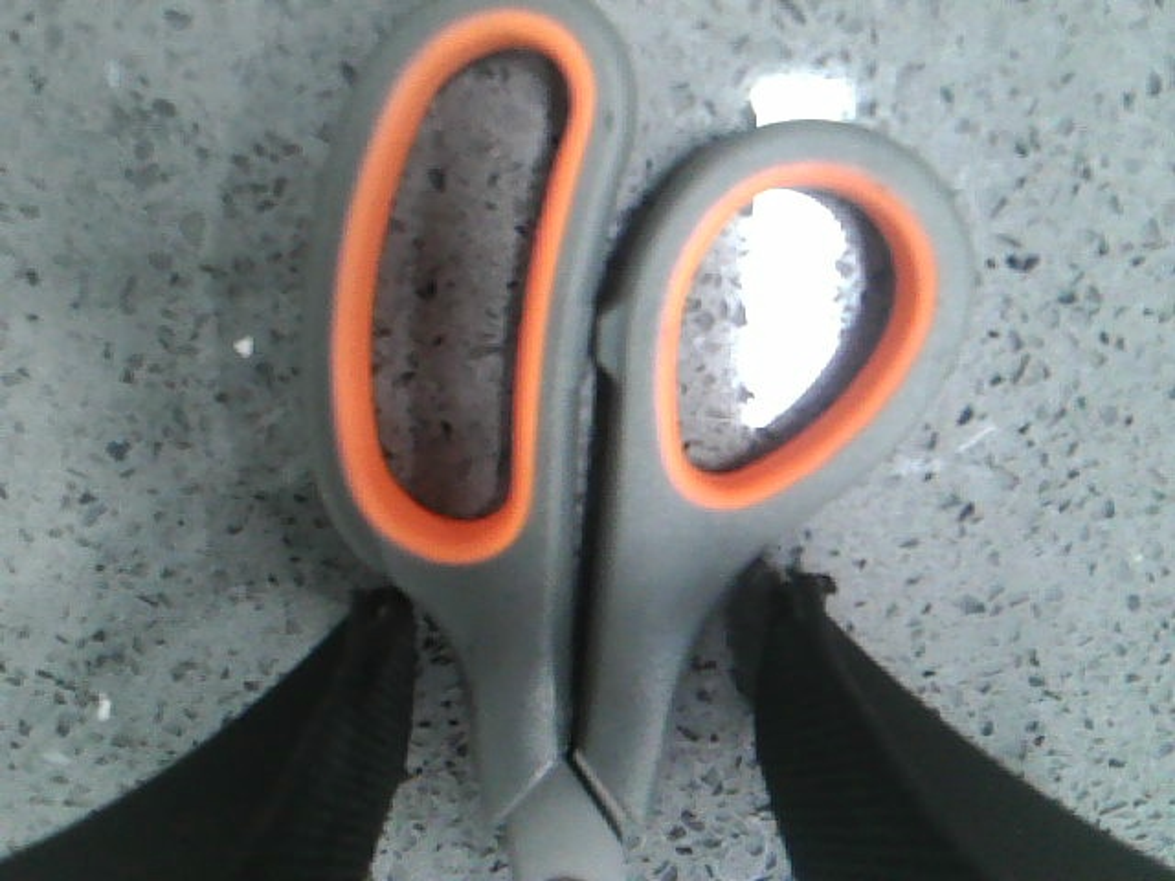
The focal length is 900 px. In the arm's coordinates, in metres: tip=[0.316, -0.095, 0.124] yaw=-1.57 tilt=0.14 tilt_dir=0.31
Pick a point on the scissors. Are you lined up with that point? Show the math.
Scissors: at (570, 720)
Where the gripper would land: (585, 655)
Offset right in the image ≈ -0.002 m
Offset up in the image ≈ -0.011 m
Image right, in the arm's axes = (cos(yaw), sin(yaw)) = (cos(-1.57), sin(-1.57)) = (0.001, -1.000)
Image up, in the arm's axes = (-sin(yaw), cos(yaw)) = (1.000, 0.001)
Move = offset right × image right + offset up × image up = -0.002 × (0.001, -1.000) + (-0.011) × (1.000, 0.001) = (-0.011, 0.002) m
Target = tip + move = (0.316, -0.095) + (-0.011, 0.002) = (0.305, -0.093) m
Distance to move = √((-0.011)² + 0.002²) = 0.011 m
Lined up (within 0.02 m)? 0.011 < 0.02, so yes
